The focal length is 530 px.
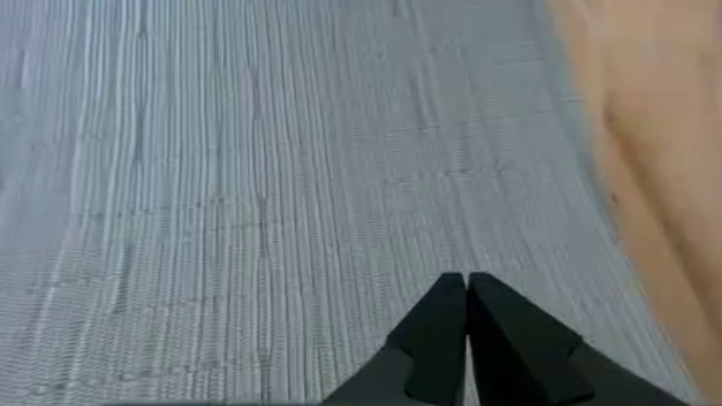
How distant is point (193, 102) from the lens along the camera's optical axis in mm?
202

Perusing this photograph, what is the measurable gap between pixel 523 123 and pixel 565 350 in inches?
5.53

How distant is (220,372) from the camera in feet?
0.542

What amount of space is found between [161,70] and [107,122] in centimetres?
2.8

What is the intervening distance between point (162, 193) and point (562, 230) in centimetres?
14.0

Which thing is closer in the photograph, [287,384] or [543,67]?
[287,384]

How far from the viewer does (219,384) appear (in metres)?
0.164

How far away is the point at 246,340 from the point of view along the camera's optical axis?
0.553ft

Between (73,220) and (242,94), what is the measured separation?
0.234 feet

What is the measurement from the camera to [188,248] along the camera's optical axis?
18.1 centimetres

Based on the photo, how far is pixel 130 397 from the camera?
16.4 cm

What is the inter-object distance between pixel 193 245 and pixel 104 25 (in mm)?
102

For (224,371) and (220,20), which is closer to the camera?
(224,371)

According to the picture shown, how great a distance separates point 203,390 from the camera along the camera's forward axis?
16.3cm

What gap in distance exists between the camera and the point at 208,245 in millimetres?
181

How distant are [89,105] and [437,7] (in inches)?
5.49

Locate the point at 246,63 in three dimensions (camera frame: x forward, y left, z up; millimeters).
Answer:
(208, 43, 54)

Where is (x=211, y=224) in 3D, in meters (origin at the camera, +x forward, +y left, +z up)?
(0.184, 0.050, -0.007)

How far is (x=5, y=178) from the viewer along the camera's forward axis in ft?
0.633

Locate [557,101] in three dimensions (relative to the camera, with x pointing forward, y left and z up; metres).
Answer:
(0.198, -0.077, 0.040)
